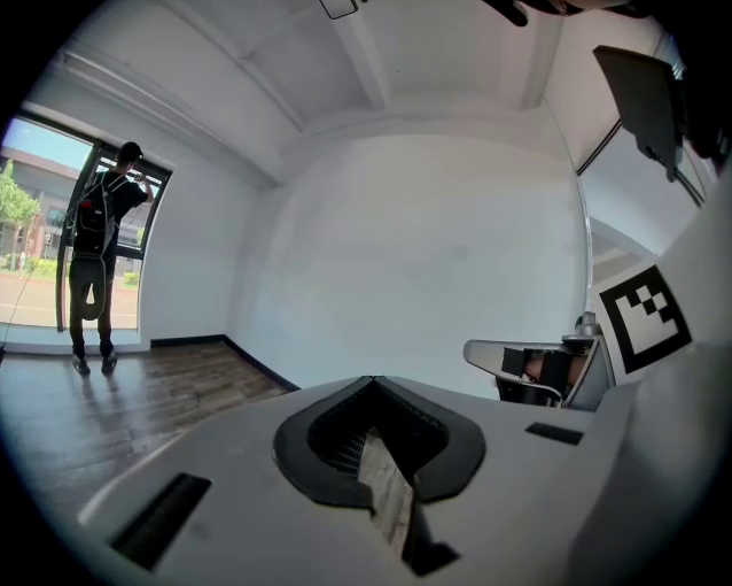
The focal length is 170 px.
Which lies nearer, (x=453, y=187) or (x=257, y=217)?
(x=453, y=187)

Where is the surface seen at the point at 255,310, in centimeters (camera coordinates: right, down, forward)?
(-115.2, 18.6, 162.5)

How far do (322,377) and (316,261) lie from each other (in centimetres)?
95.2

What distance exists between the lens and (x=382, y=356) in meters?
1.15

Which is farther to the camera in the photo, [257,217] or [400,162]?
[257,217]

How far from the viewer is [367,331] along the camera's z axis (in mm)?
1200

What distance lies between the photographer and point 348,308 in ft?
4.14

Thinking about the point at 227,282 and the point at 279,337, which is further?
the point at 227,282

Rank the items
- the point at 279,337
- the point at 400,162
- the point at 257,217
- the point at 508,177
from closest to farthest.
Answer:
the point at 508,177
the point at 400,162
the point at 279,337
the point at 257,217

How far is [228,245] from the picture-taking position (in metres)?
1.68

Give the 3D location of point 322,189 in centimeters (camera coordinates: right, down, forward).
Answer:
(-40.1, -96.4, 144.2)

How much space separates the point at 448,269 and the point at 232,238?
7.380 ft

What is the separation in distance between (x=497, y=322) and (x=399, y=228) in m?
0.90

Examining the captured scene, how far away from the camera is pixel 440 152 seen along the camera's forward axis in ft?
3.59

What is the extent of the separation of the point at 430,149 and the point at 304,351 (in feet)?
6.46

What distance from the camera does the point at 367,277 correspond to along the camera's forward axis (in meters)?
1.23

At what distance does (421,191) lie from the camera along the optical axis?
113.3 centimetres

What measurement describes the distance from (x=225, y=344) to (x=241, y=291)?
74.5 cm

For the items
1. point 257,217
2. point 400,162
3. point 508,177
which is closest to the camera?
point 508,177

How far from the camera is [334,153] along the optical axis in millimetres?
1449

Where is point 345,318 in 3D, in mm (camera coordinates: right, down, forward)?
(-148, 191, 1264)

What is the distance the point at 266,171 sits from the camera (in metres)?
1.44

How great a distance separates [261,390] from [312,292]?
39.34 inches
